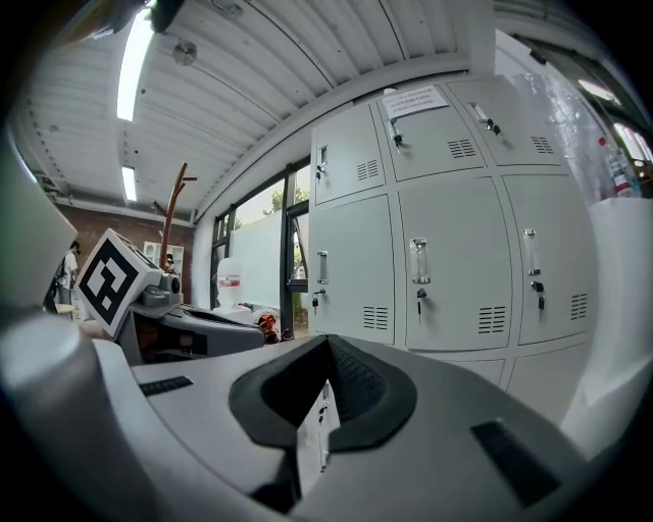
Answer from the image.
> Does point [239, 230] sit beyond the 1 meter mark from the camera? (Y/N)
Y.
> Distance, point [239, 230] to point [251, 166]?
1.12 meters.
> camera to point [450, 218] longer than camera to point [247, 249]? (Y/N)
N.
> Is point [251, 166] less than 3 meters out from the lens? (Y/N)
Y.
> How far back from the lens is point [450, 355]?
0.28 meters.
